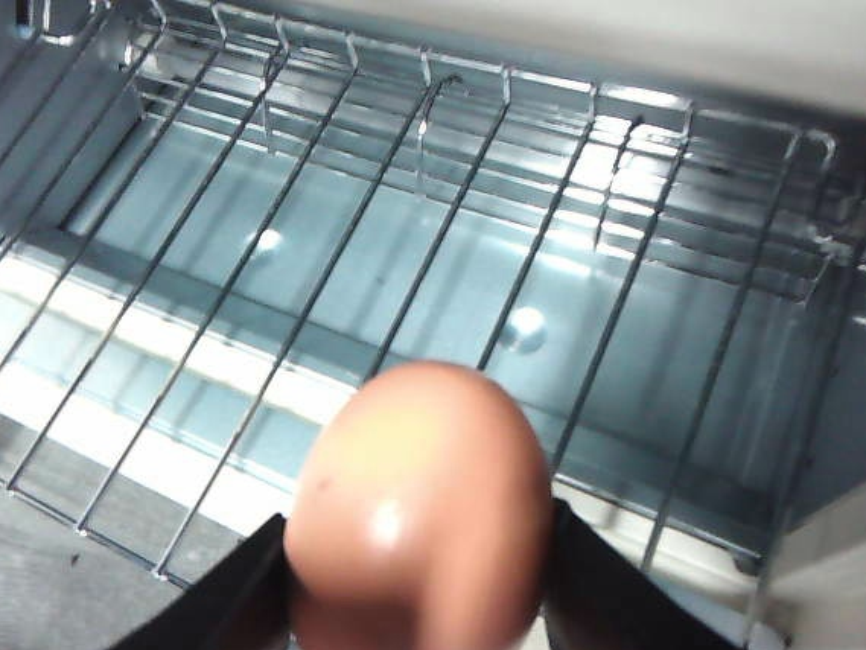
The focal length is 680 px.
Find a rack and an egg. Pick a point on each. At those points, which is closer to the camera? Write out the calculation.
Rack: at (722, 197), depth ≈ 23.1 cm
Egg: at (417, 536), depth ≈ 9.5 cm
Depths: 9.5 < 23.1
Answer: egg
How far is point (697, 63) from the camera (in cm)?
20.5
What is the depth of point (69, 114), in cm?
25.4
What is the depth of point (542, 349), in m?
0.226
